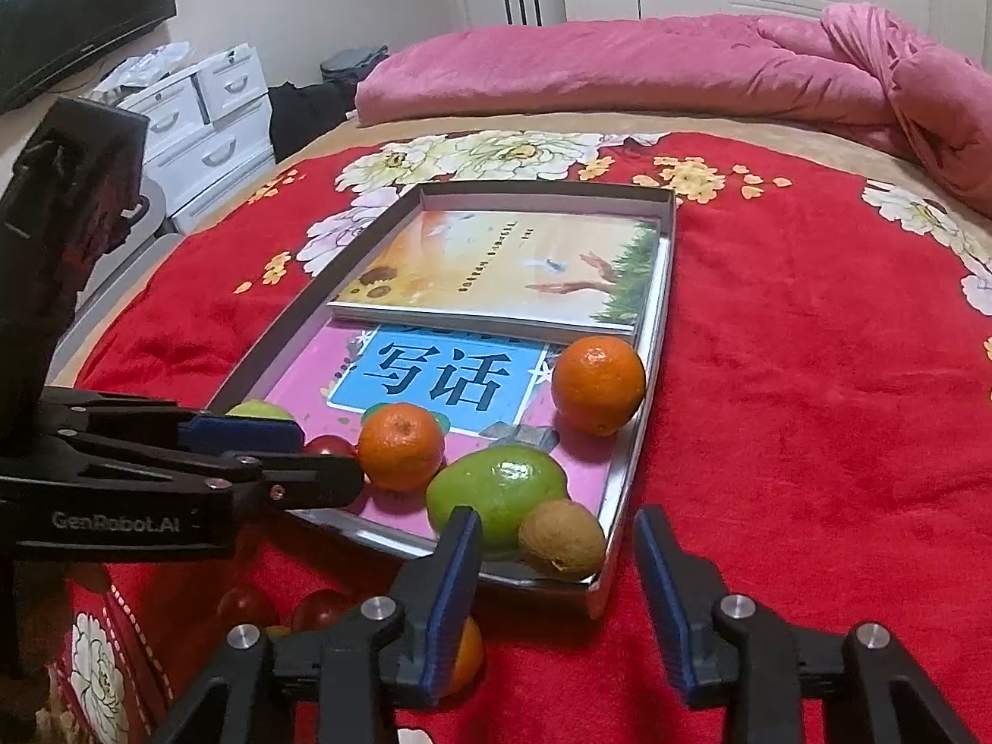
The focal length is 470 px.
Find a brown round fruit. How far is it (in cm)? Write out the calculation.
Position in the image: (560, 537)
Edge pixels: (541, 505), (586, 577)
Span in pixels = sqrt((586 - 541)**2 + (577 - 505)**2) = 85 px
Actual span ~ 2.6 cm
Depth = focal length * actual span / span in pixels = 470 * 2.6 / 85 = 14.4 cm
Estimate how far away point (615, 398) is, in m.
0.191
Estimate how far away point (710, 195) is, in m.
0.350
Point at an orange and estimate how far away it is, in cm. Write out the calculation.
Position in the image: (598, 386)
Edge pixels: (599, 336), (599, 436)
Span in pixels = 436 - 336 = 100 px
Actual span ~ 4.3 cm
Depth = focal length * actual span / span in pixels = 470 * 4.3 / 100 = 20.2 cm
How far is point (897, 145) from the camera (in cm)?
48.7
